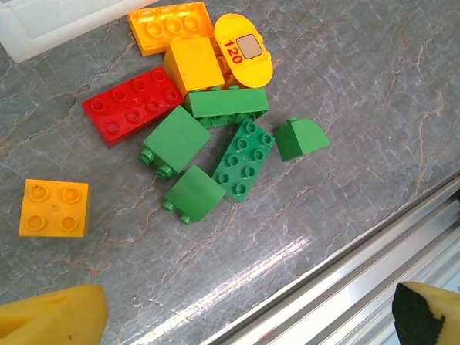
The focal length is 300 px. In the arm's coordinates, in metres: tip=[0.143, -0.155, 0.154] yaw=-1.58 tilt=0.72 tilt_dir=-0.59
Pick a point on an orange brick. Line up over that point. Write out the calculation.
Orange brick: pixel (55, 206)
Spot straight below the gripper: (163, 258)
Gap right in the image ≈ -0.067 m
Gap up in the image ≈ 0.035 m
Image right, in the arm's axes = (cos(yaw), sin(yaw)) = (cos(-1.58), sin(-1.58)) = (-0.009, -1.000)
Image up, in the arm's axes = (-sin(yaw), cos(yaw)) = (1.000, -0.009)
Move = gap right × image right + gap up × image up = -0.067 × (-0.009, -1.000) + 0.035 × (1.000, -0.009) = (0.036, 0.067) m
Goal = tip + move = (0.143, -0.155) + (0.036, 0.067) = (0.179, -0.088) m
Distance to move = √(0.036² + 0.067²) = 0.076 m
Already lined up (within 0.02 m)? 0.076 ≥ 0.02, so no
